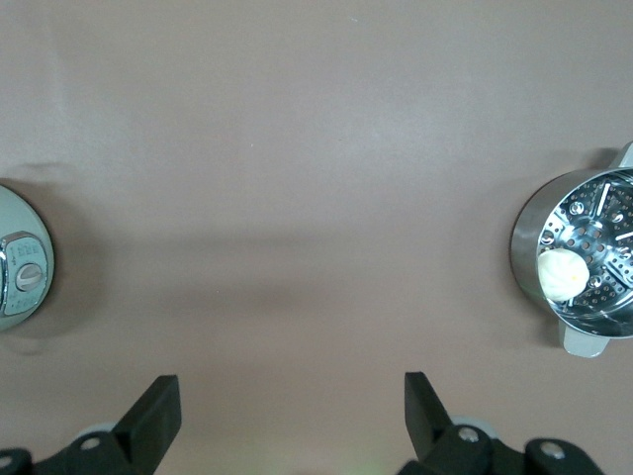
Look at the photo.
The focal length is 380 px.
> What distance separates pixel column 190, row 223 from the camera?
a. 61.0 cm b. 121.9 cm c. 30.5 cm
a
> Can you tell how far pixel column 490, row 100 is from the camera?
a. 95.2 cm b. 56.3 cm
b
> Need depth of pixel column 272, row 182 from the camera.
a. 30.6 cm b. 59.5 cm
b
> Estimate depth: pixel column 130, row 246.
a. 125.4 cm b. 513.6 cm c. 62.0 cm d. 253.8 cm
c
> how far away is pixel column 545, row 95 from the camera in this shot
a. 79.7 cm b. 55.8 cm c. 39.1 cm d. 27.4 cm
b
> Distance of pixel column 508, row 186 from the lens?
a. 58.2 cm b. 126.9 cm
a
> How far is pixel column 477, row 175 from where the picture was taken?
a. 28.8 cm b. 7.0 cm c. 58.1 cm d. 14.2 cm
c
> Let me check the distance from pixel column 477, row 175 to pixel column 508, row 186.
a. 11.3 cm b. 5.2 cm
b
